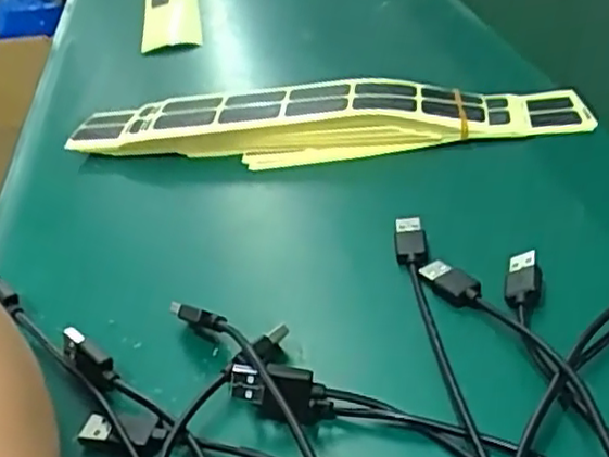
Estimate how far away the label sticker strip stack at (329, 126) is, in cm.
44.7
